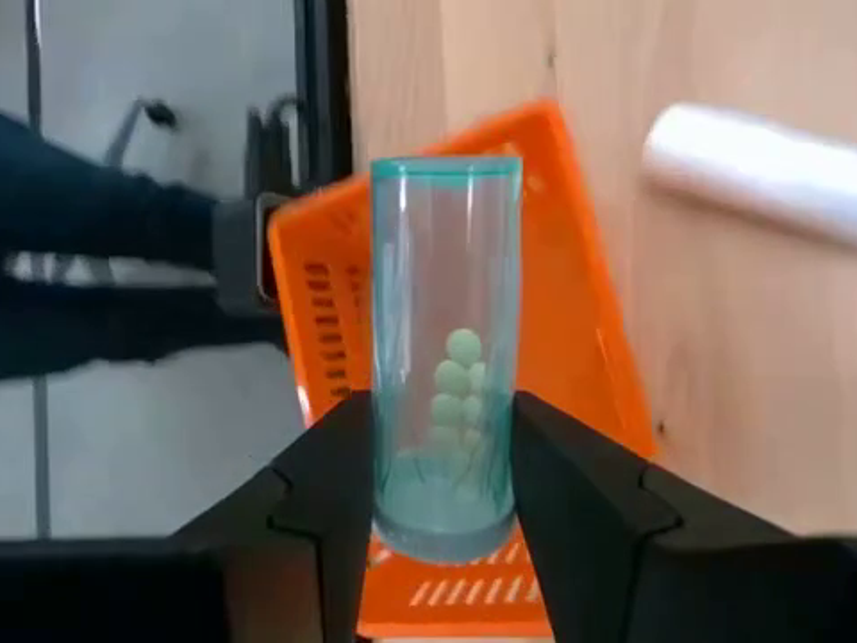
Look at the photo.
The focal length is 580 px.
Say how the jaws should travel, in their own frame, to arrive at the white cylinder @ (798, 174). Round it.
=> 0.11 m right; 0.04 m up; 0.08 m forward
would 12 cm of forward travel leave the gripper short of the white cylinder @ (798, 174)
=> Nope
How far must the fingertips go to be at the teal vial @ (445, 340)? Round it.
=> 0.02 m
